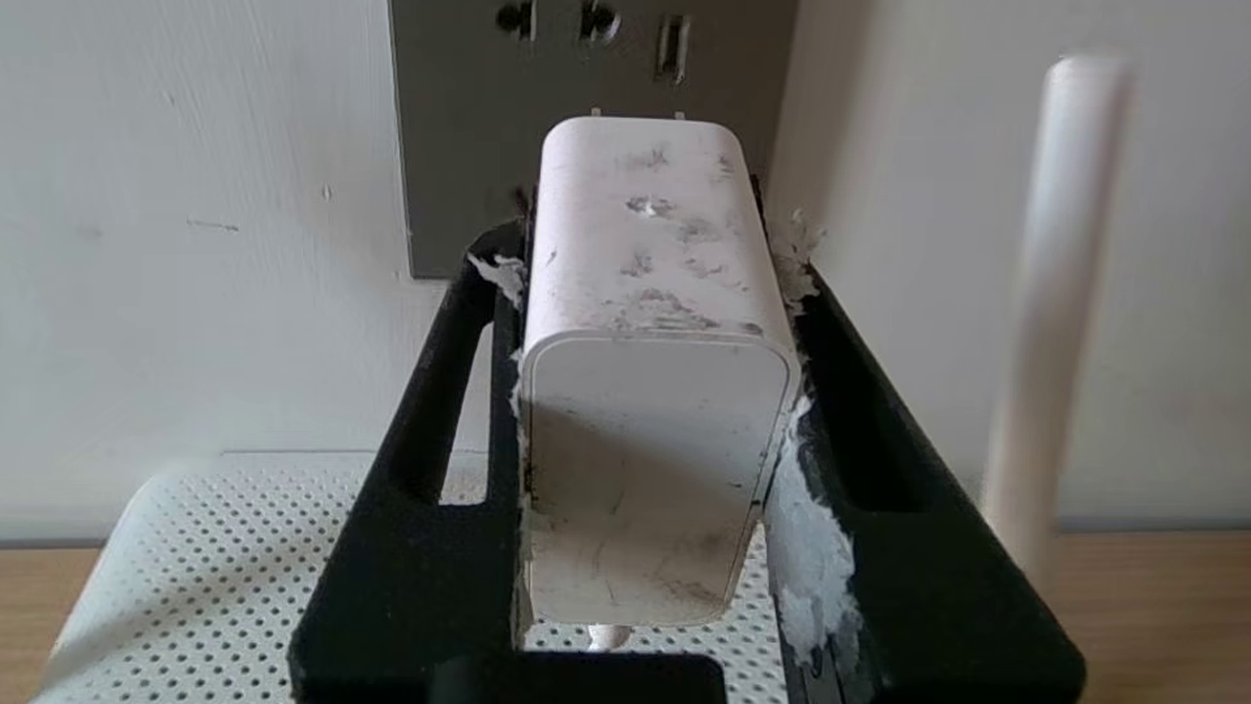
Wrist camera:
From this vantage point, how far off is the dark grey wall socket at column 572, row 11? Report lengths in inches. 6.9 inches.
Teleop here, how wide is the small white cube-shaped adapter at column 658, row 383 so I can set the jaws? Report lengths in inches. 1.1 inches.
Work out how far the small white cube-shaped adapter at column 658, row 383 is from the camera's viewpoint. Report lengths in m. 0.088 metres.
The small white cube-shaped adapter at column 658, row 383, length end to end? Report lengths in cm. 6.7 centimetres.
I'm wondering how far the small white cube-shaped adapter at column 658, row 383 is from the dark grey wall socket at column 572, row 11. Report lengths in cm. 11.1 centimetres.
